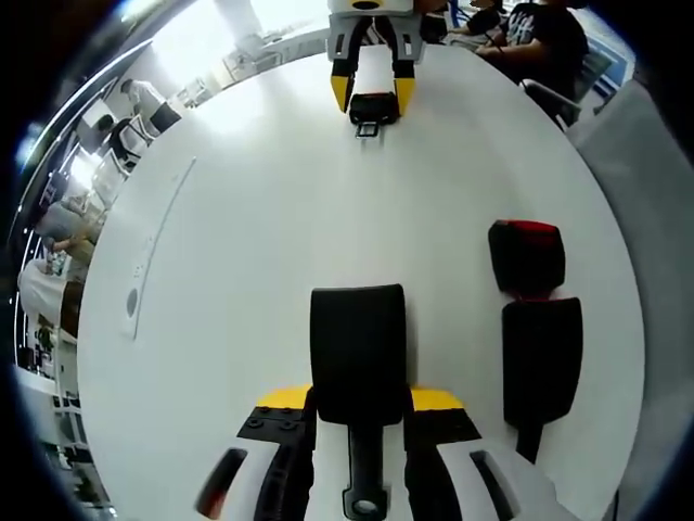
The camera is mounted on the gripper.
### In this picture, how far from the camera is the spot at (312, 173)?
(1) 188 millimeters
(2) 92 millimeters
(1)

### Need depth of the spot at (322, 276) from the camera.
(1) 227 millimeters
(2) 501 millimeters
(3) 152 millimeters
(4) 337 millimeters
(3)

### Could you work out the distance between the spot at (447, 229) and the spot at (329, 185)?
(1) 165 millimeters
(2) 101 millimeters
(2)

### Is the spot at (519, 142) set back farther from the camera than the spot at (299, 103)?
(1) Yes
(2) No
(2)

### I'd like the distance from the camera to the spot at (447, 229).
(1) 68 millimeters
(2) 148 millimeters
(2)

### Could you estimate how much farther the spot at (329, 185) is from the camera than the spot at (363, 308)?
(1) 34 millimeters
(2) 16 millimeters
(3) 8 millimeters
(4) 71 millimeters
(4)

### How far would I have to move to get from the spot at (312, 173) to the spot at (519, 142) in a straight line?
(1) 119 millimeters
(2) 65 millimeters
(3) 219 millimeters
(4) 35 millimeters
(3)

